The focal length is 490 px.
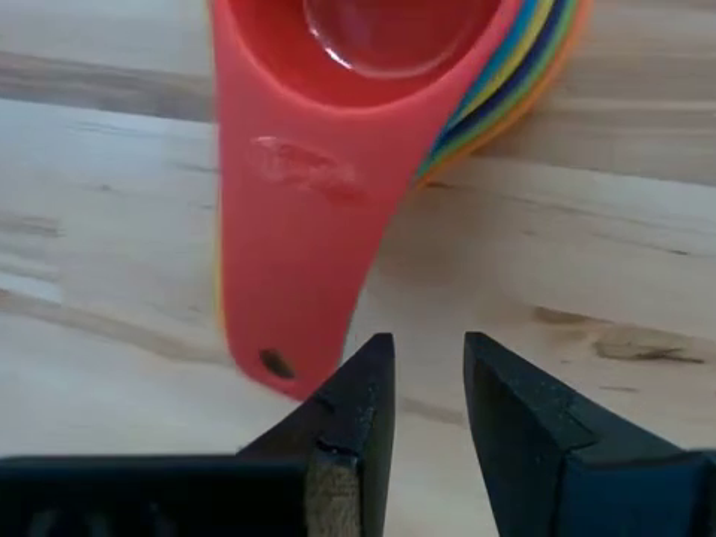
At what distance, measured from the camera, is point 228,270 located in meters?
0.121

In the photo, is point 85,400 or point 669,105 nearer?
point 669,105

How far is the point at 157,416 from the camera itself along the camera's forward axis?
0.226 metres

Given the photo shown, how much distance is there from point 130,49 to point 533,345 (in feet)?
0.600

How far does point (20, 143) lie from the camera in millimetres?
219

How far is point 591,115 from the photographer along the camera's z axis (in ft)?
0.451

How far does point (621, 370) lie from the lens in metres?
0.150

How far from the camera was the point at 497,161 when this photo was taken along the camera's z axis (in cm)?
15.0

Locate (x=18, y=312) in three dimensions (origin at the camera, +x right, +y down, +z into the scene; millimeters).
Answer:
(-163, 21, 243)

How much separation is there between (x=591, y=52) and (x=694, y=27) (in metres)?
0.026

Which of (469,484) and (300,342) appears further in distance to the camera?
(469,484)

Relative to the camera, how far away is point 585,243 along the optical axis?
0.477 feet

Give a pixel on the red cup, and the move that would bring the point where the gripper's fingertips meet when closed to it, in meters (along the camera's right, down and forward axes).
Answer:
(348, 121), offset (-0.020, -0.048, -0.014)

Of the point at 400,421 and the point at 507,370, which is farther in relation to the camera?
the point at 400,421

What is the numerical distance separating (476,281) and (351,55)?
8.4cm

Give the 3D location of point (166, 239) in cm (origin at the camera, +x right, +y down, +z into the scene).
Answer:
(-7.7, -1.2, 20.2)

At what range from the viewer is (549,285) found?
0.152 metres

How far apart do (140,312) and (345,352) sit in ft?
0.313
